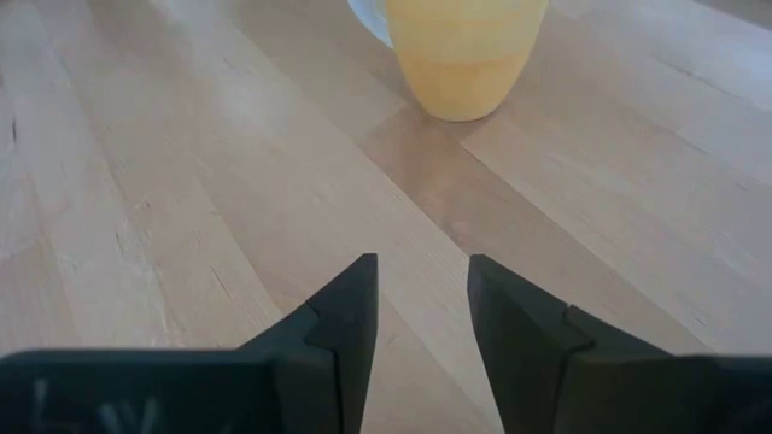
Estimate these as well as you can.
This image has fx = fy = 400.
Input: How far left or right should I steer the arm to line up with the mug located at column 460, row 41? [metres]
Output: right 0.024 metres
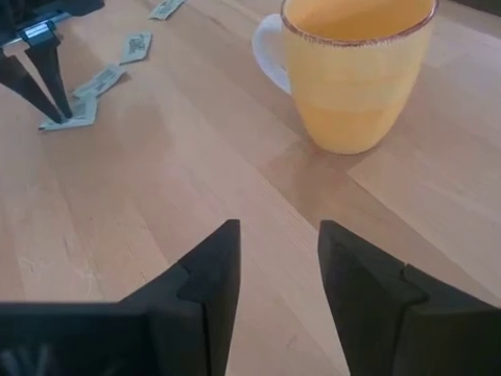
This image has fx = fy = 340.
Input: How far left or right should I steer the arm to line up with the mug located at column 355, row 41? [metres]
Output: right 0.044 metres
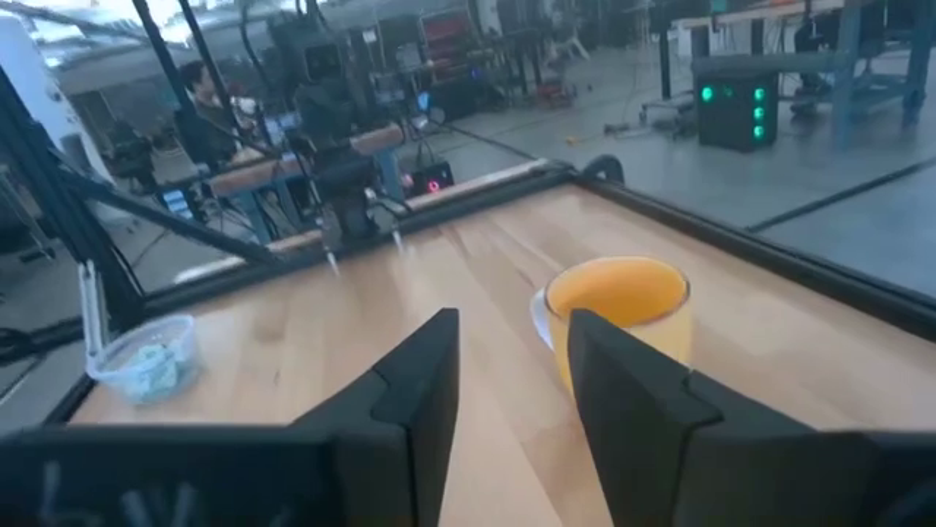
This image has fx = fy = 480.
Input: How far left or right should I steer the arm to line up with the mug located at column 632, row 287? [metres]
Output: right 0.099 metres
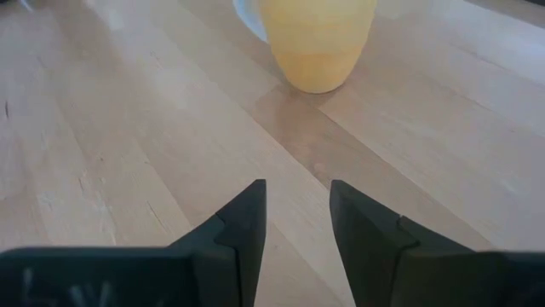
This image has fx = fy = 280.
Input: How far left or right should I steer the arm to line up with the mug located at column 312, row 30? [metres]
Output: right 0.015 metres
